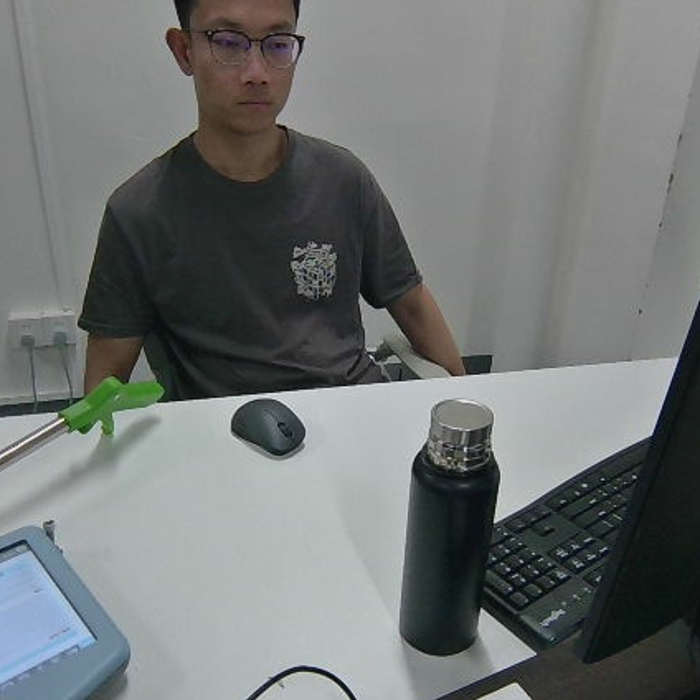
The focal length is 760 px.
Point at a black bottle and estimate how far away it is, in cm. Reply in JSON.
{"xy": [454, 469], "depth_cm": 58.2}
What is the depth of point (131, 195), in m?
1.162
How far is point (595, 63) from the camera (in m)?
1.886
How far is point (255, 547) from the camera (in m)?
0.778
